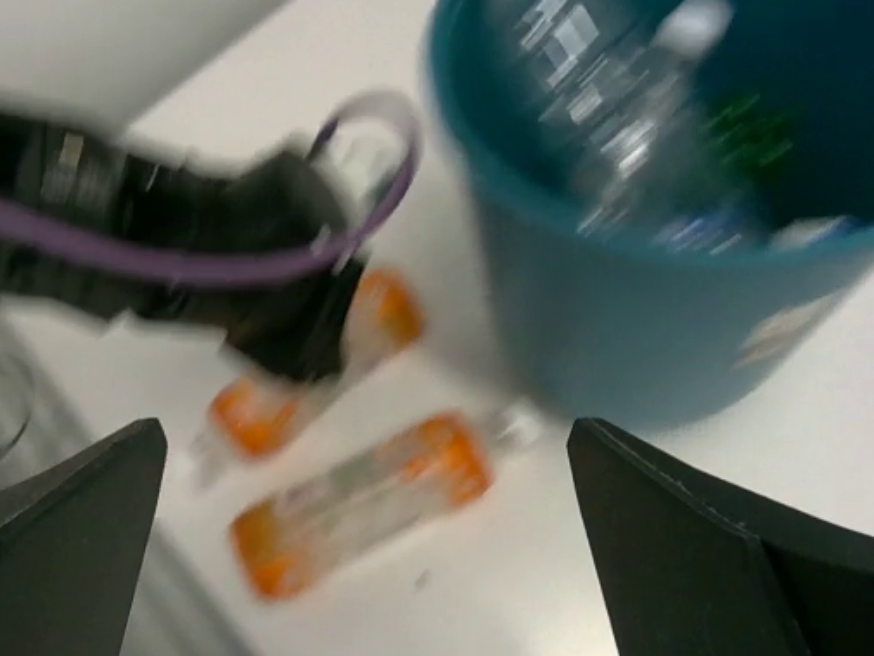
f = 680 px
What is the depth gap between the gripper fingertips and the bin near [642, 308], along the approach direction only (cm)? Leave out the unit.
12.5
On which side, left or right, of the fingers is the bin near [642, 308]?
right
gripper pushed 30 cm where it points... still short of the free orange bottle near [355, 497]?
nope
